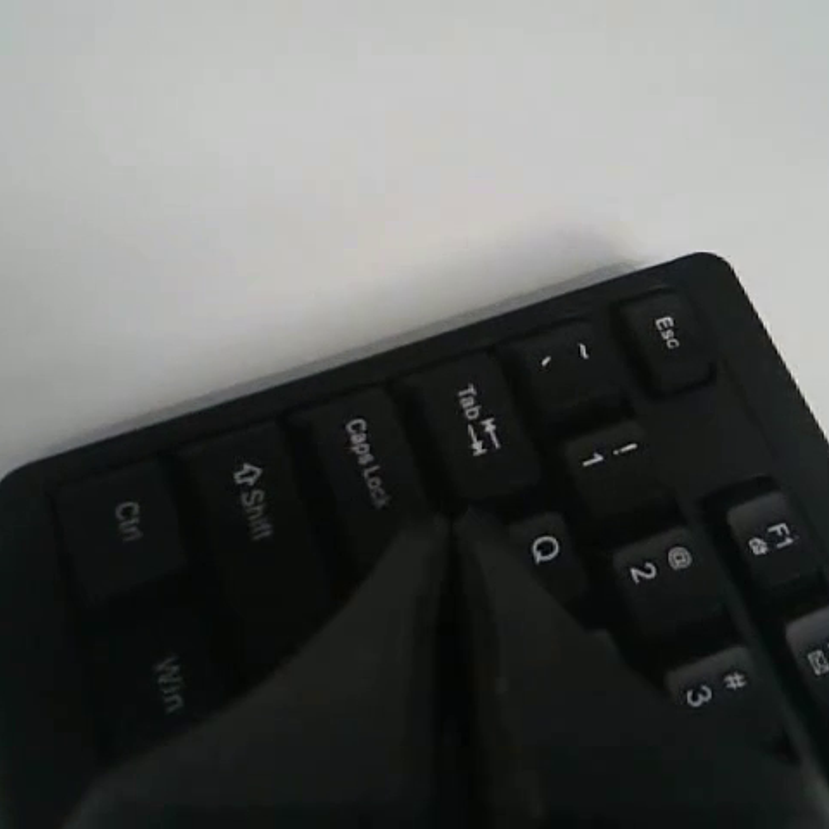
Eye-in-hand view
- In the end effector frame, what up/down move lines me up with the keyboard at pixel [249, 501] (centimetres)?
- up by 1 cm
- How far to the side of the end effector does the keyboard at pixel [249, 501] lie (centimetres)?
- left by 3 cm
